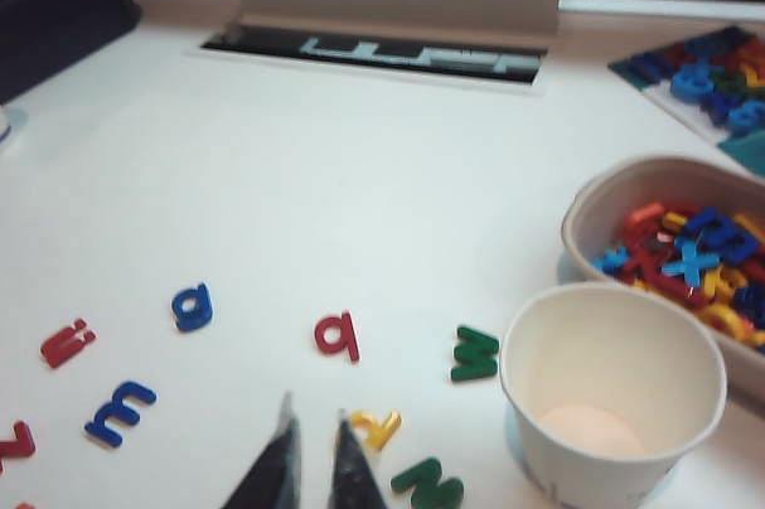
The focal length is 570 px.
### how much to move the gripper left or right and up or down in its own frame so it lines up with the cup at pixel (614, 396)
Right: 117 mm, down: 128 mm.

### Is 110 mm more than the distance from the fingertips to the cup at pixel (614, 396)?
No.

